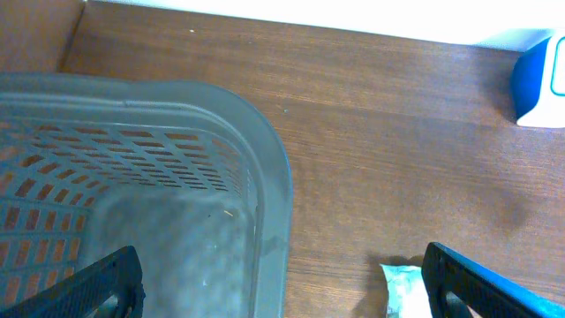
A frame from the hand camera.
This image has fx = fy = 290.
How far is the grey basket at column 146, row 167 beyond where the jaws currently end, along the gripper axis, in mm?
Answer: 212
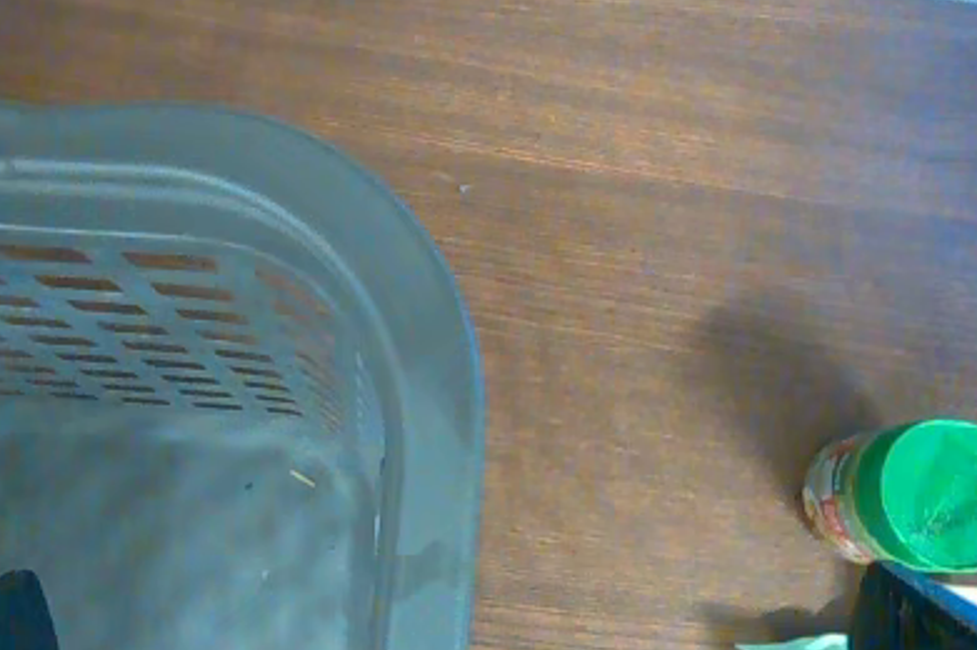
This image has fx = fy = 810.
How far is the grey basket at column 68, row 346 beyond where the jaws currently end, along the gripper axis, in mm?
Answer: 210
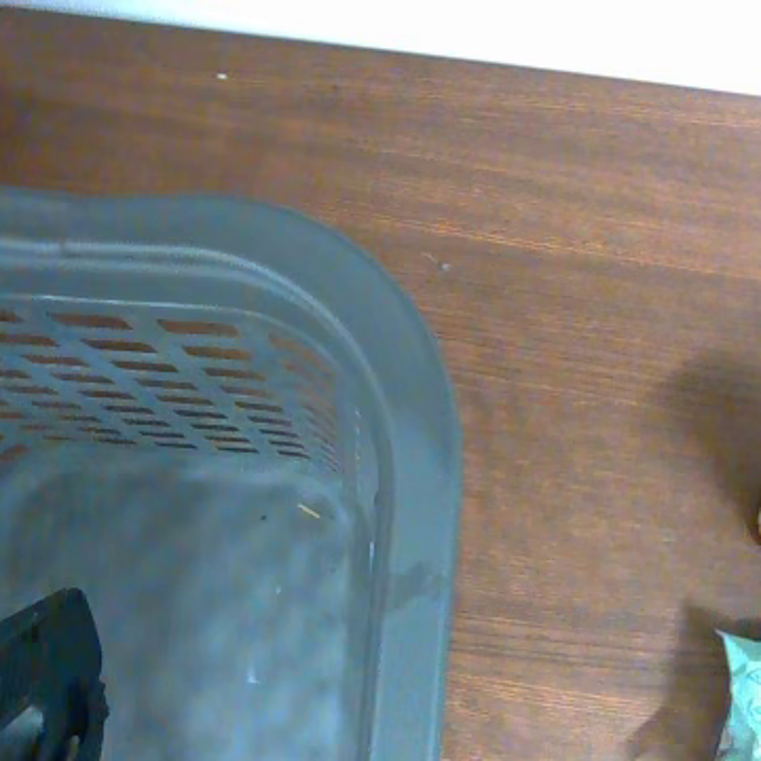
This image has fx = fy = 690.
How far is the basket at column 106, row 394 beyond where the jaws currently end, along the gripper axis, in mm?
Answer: 195
